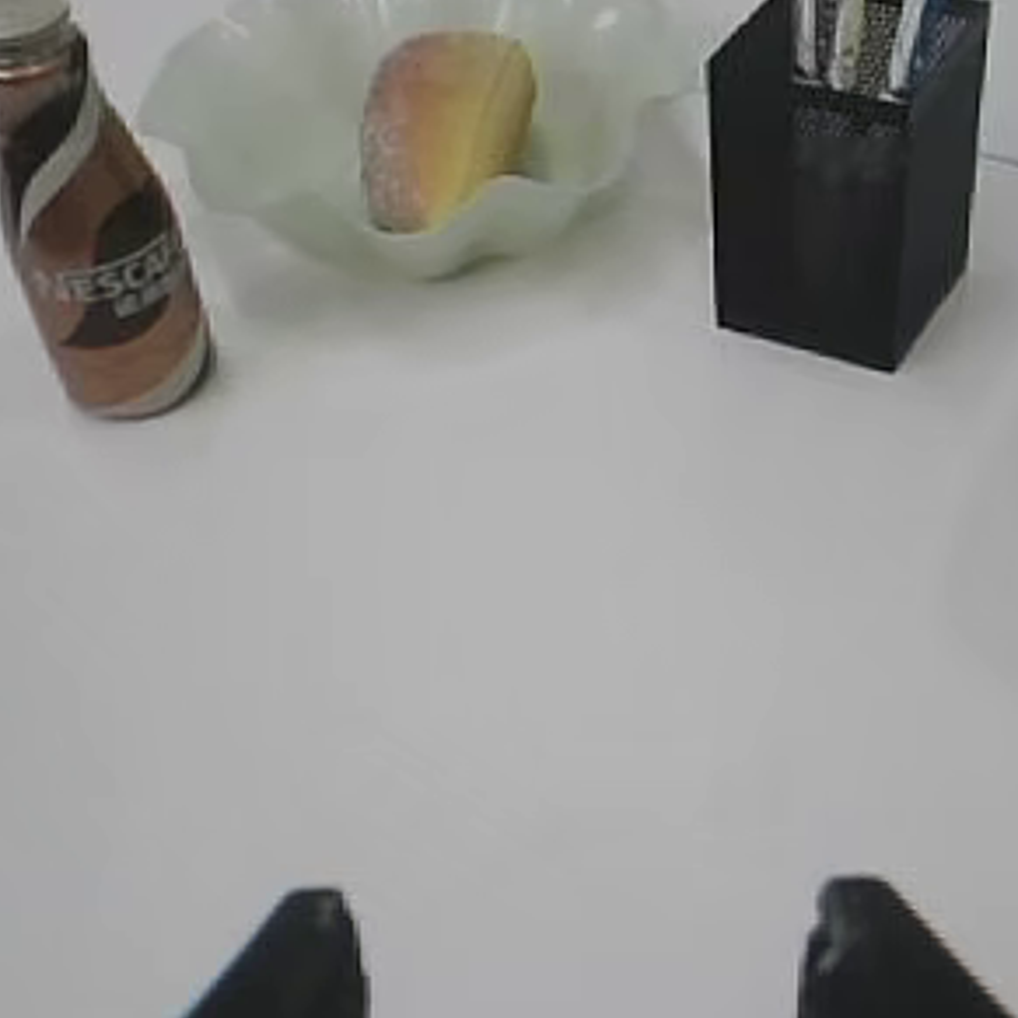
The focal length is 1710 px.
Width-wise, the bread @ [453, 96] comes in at 6.6 cm.
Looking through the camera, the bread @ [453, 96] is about 66.0 cm away.
